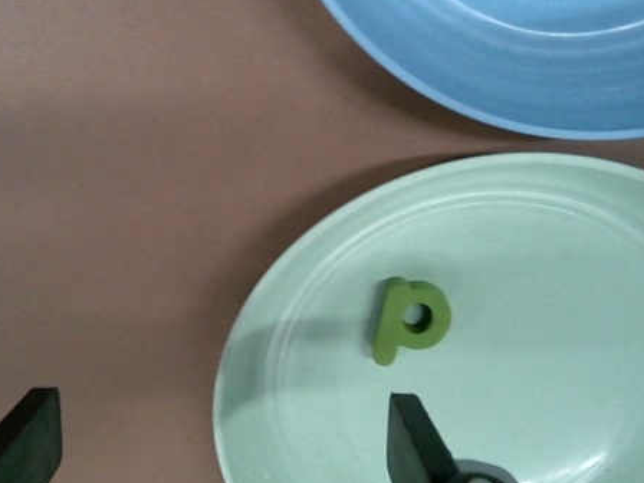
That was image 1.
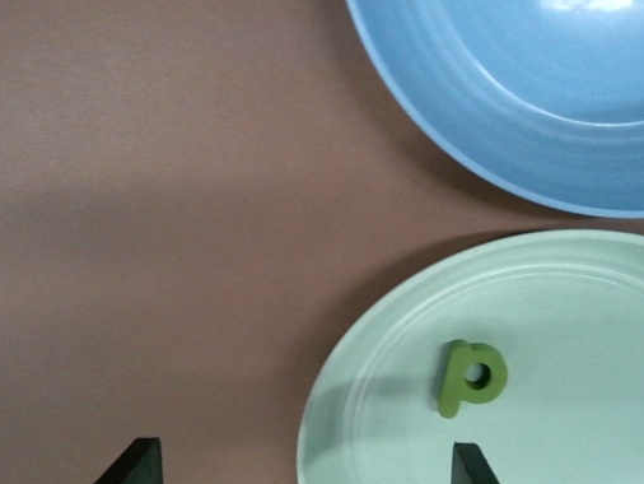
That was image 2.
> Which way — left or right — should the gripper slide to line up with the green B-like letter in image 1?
right
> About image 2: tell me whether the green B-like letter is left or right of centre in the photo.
right
